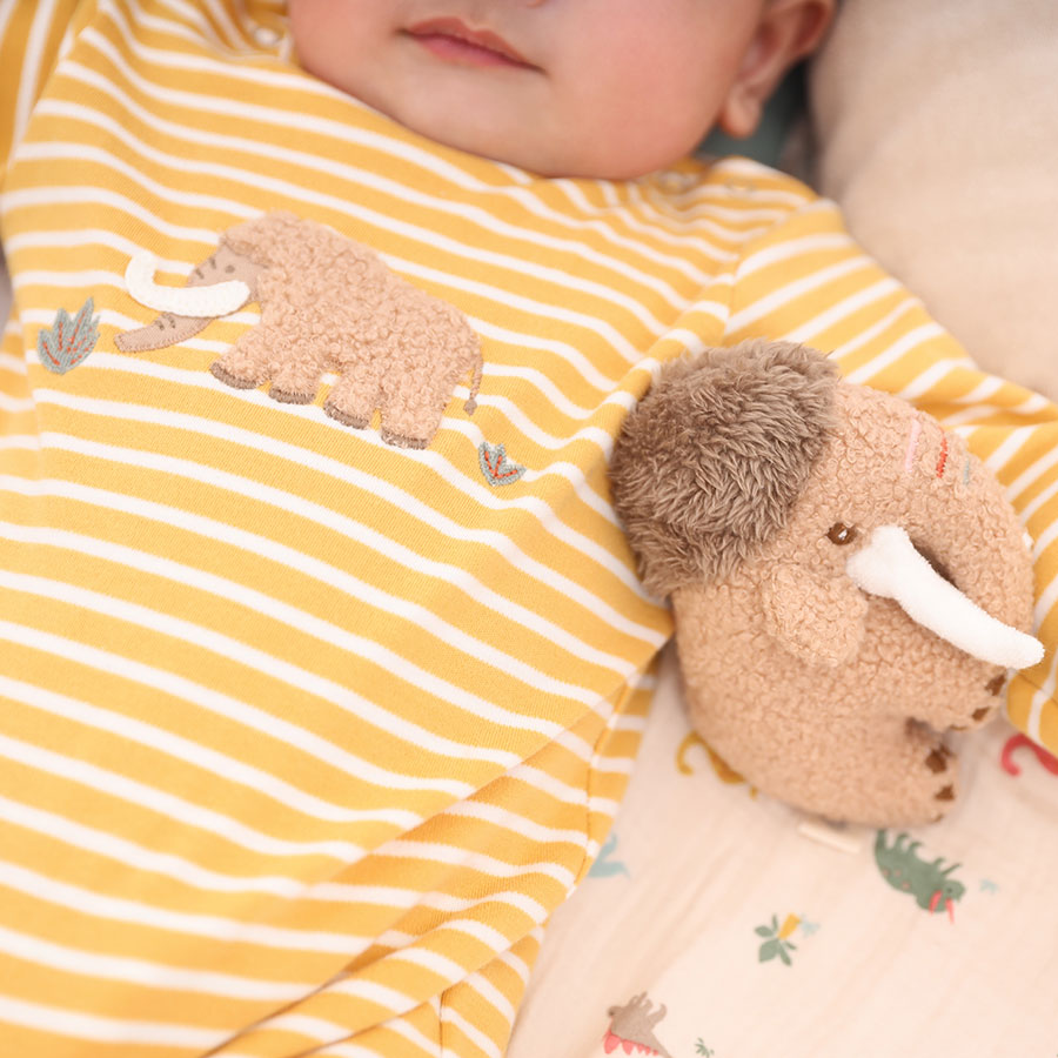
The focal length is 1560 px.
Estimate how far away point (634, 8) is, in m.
0.428
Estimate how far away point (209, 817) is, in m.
0.351
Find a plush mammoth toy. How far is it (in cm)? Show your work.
Location: (823, 578)
Endpoints: (703, 356), (950, 808)
Span in pixels = sqrt((950 - 703)^2 + (808 - 356)^2) = 515 px
Real span: about 12.6 cm
Depth = focal length * real span / span in pixels = 1560 * 12.6 / 515 = 38.2 cm
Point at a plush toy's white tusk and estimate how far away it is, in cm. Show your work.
Location: (937, 601)
Endpoints: (859, 549), (1033, 664)
Span in pixels = sqrt((1033 - 859)^2 + (664 - 549)^2) = 209 px
Real span: about 4.9 cm
Depth = focal length * real span / span in pixels = 1560 * 4.9 / 209 = 36.6 cm
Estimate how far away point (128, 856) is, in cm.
34.7
